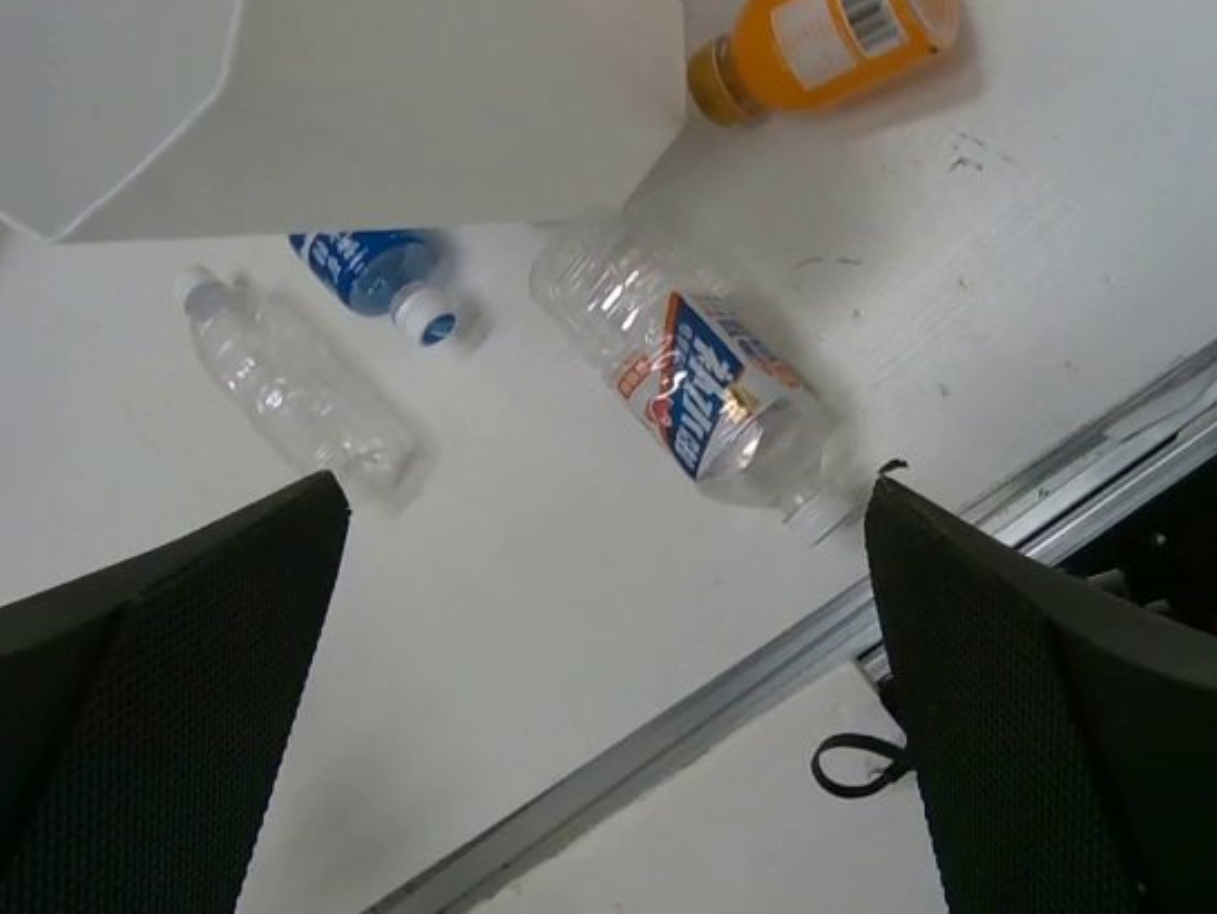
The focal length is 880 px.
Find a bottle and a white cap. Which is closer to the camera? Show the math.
Bottle: pixel (865, 10), depth ≈ 34.3 cm
White cap: pixel (423, 316), depth ≈ 50.8 cm
Compare the depths: 34.3 < 50.8
Closer: bottle
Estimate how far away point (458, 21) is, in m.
0.278
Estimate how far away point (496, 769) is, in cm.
55.6
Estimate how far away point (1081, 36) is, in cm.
37.7
